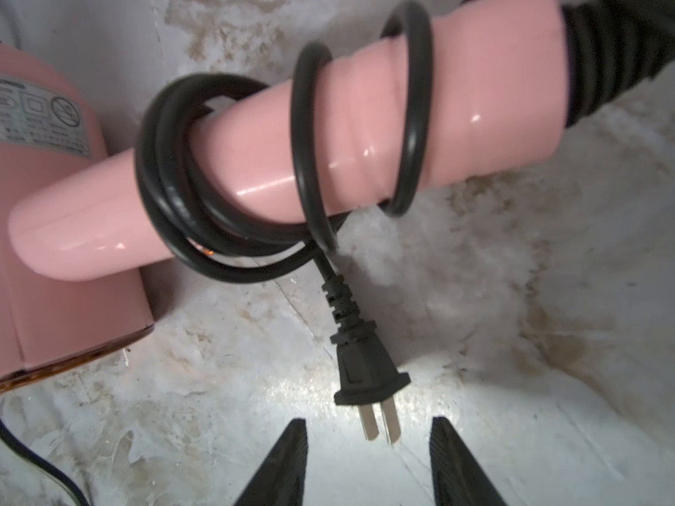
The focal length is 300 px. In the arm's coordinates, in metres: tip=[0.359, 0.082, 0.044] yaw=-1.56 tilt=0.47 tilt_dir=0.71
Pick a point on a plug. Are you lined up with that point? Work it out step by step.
Plug: at (364, 363)
Where the gripper would land: (383, 409)
Offset right in the image ~ -0.006 m
Offset up in the image ~ 0.017 m
Image right, in the arm's axes = (cos(yaw), sin(yaw)) = (cos(-1.56), sin(-1.56)) = (0.011, -1.000)
Image up, in the arm's axes = (-sin(yaw), cos(yaw)) = (1.000, 0.011)
Move = offset right * image right + offset up * image up = -0.006 * (0.011, -1.000) + 0.017 * (1.000, 0.011) = (0.017, 0.006) m
Target = tip + move = (0.359, 0.082) + (0.017, 0.006) = (0.376, 0.088) m
Distance to move = sqrt(0.017**2 + 0.006**2) = 0.018 m
Lined up (within 0.02 m)? 0.018 < 0.02, so yes
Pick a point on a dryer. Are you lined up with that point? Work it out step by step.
Dryer: at (42, 207)
Where the gripper would land: (383, 409)
Offset right in the image ~ -0.104 m
Offset up in the image ~ 0.066 m
Image right, in the arm's axes = (cos(yaw), sin(yaw)) = (cos(-1.56), sin(-1.56)) = (0.011, -1.000)
Image up, in the arm's axes = (-sin(yaw), cos(yaw)) = (1.000, 0.011)
Move = offset right * image right + offset up * image up = -0.104 * (0.011, -1.000) + 0.066 * (1.000, 0.011) = (0.065, 0.105) m
Target = tip + move = (0.359, 0.082) + (0.065, 0.105) = (0.424, 0.187) m
Distance to move = sqrt(0.065**2 + 0.105**2) = 0.123 m
Lined up (within 0.02 m)? 0.123 >= 0.02, so no
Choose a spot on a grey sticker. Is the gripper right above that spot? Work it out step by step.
Grey sticker: at (35, 113)
Where the gripper would land: (383, 409)
Offset right in the image ~ -0.128 m
Offset up in the image ~ 0.099 m
Image right, in the arm's axes = (cos(yaw), sin(yaw)) = (cos(-1.56), sin(-1.56)) = (0.011, -1.000)
Image up, in the arm's axes = (-sin(yaw), cos(yaw)) = (1.000, 0.011)
Move = offset right * image right + offset up * image up = -0.128 * (0.011, -1.000) + 0.099 * (1.000, 0.011) = (0.098, 0.129) m
Target = tip + move = (0.359, 0.082) + (0.098, 0.129) = (0.457, 0.211) m
Distance to move = sqrt(0.098**2 + 0.129**2) = 0.162 m
Lined up (within 0.02 m)? 0.162 >= 0.02, so no
